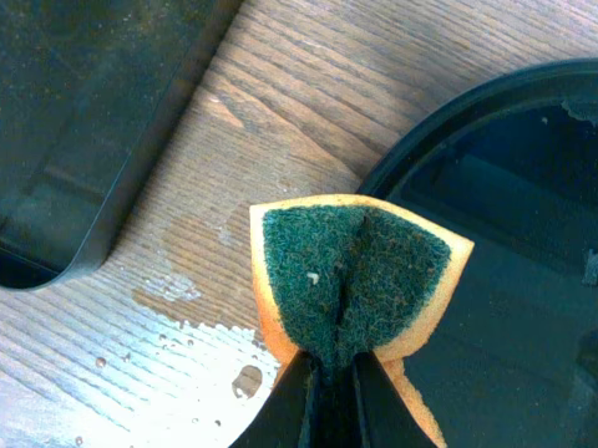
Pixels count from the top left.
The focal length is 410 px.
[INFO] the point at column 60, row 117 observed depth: 245 millimetres
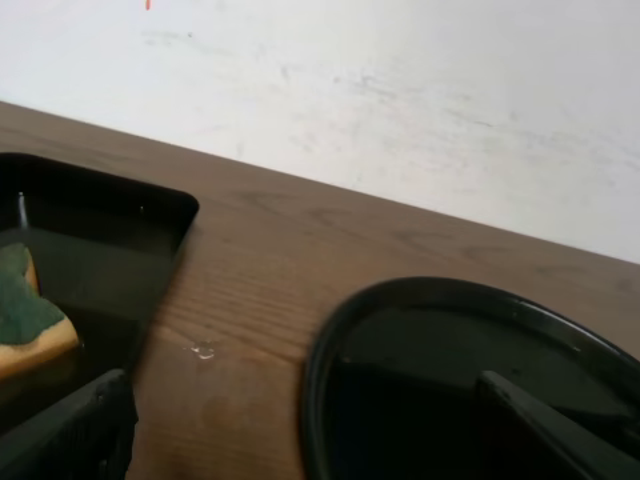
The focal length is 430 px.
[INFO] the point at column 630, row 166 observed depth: 626 millimetres
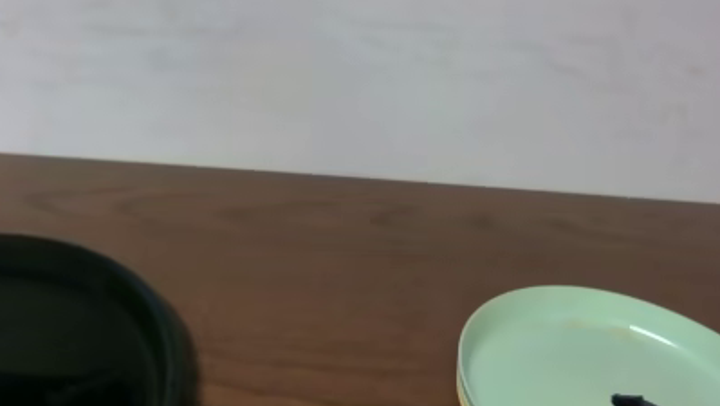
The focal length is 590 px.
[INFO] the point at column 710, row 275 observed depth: 499 millimetres
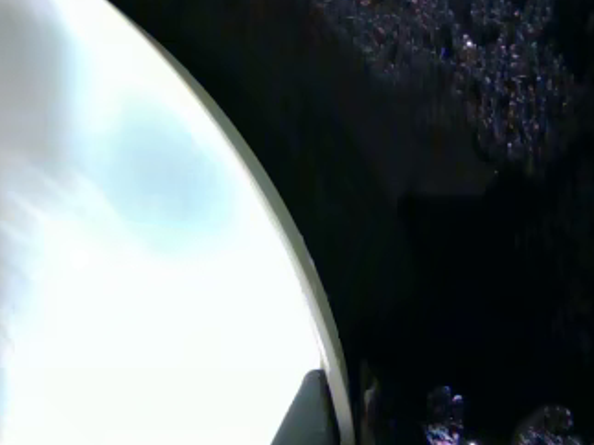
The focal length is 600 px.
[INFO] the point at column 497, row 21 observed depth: 81 millimetres
